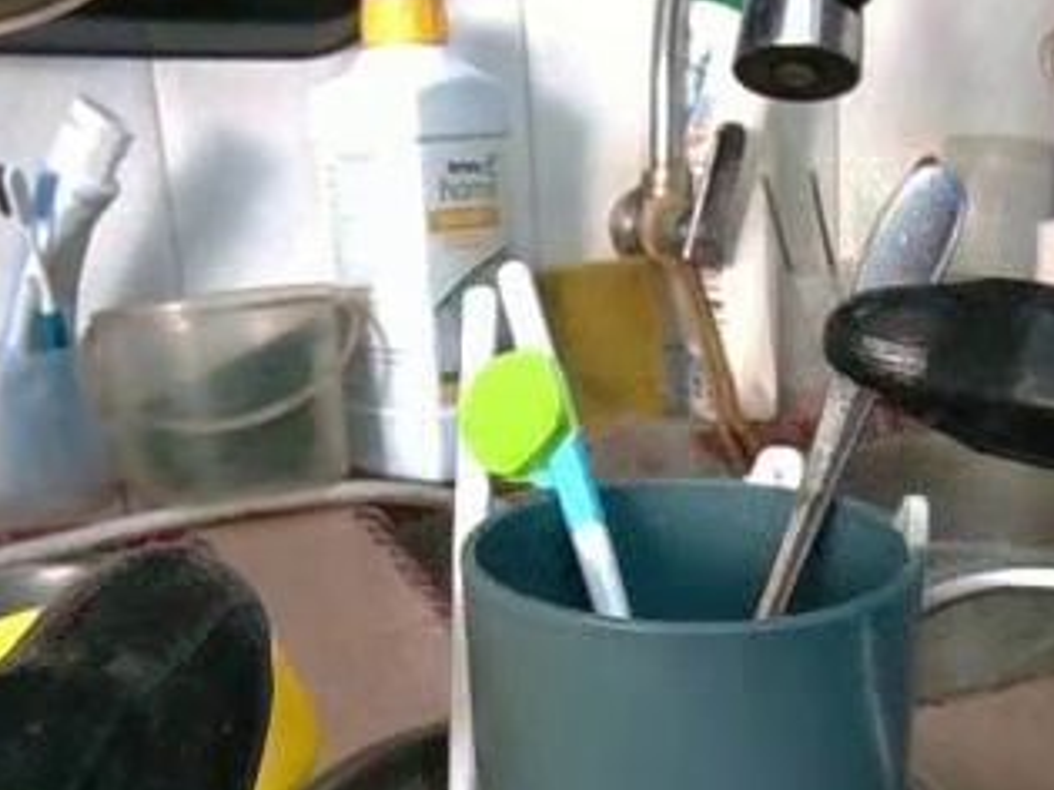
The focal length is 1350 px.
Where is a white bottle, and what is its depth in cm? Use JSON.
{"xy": [416, 155], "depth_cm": 60.5}
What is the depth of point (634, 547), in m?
0.278
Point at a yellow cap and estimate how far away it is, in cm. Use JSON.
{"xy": [406, 15], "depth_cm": 61.6}
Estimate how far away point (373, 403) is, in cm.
64.6
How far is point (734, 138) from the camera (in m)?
0.688
